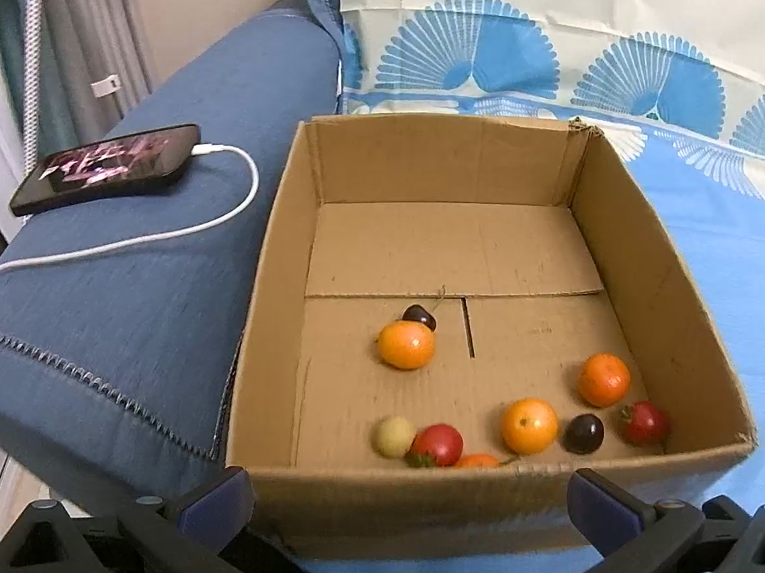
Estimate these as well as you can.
Quick one: in the image, is the phone right of the dark cherry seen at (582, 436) or left of it? Answer in JSON. Answer: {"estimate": "left"}
Hey, the place where the dark cherry seen at (582, 436) is: how would the orange seen at (528, 421) have to move to get there, in the camera's left/right, up/down and forward/back? Measure in centimetres. Count right and up and forward as positive. Answer in JSON. Answer: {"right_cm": 4.0, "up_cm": -1.2, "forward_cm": 1.0}
Is the orange seen at (528, 421) more than 8.8 centimeters wide? Answer in JSON. Answer: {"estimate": false}
i need to know: does the cardboard box seen at (550, 260) go farther from the camera or closer to the camera when it's moved to the phone? Answer in JSON. Answer: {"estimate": "closer"}
Compared with the phone, is the cardboard box seen at (550, 260) further right or left in the photo? Answer in JSON. Answer: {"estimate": "right"}
Up or down in the image: which way must the phone move to reach the cardboard box seen at (550, 260)? Answer in JSON. Answer: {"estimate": "down"}
